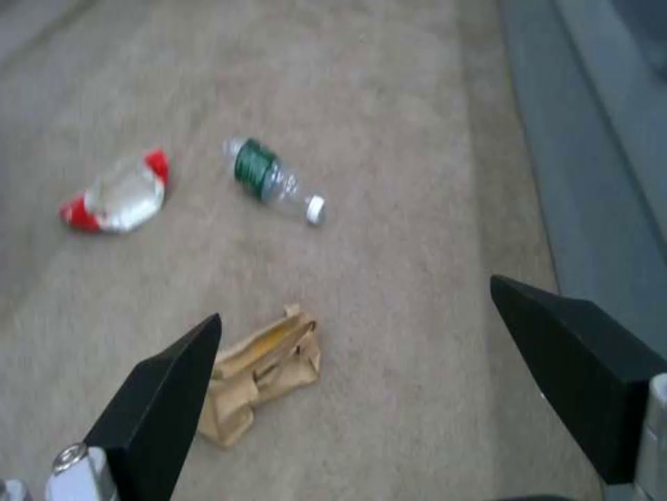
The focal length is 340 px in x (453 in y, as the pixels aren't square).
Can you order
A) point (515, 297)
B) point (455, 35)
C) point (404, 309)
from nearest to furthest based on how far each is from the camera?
1. point (515, 297)
2. point (404, 309)
3. point (455, 35)

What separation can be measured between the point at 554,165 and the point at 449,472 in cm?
41.6

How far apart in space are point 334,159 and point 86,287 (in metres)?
0.408

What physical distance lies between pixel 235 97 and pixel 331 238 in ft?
1.117

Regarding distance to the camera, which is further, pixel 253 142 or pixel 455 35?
pixel 455 35

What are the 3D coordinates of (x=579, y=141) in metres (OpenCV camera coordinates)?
(0.351, -0.113, 0.484)

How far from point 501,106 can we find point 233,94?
1.958ft

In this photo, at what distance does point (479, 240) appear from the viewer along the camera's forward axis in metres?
0.560

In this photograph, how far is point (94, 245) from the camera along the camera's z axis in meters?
0.487

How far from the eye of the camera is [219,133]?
2.091 feet

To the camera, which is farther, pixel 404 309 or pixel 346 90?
pixel 346 90

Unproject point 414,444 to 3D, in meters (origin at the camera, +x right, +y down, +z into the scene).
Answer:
(0.092, 0.169, 0.389)

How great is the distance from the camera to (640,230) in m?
0.350

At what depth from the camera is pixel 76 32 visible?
0.776 metres

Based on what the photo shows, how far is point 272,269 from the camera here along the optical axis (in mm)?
493

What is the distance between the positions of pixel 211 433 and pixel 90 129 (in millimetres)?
507

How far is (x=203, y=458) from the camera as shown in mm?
362

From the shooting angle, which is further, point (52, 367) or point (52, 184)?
point (52, 184)

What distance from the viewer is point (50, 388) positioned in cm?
38.2

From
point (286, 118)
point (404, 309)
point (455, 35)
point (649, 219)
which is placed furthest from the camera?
point (455, 35)

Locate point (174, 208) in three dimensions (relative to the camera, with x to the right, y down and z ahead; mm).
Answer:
(-251, -45, 535)

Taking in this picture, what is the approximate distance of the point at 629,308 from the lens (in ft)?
1.164

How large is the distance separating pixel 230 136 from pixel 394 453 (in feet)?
1.609
